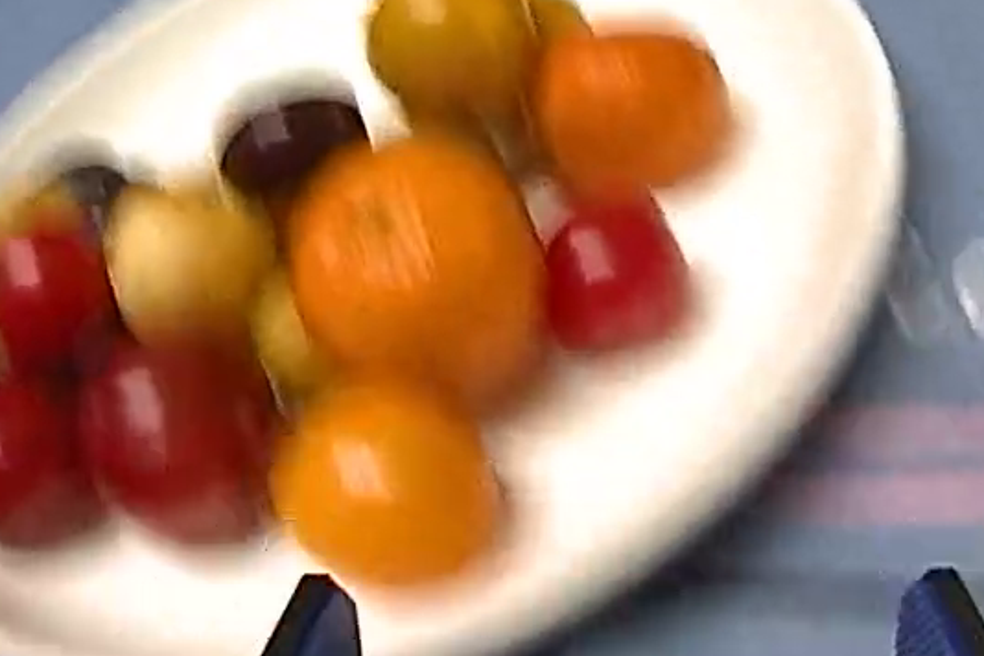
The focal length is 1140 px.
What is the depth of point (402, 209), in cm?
19.3
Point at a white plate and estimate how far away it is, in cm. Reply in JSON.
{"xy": [625, 457], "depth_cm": 21.2}
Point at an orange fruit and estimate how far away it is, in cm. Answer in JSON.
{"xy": [378, 474], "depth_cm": 18.7}
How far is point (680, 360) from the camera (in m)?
0.226
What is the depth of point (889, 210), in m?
0.203
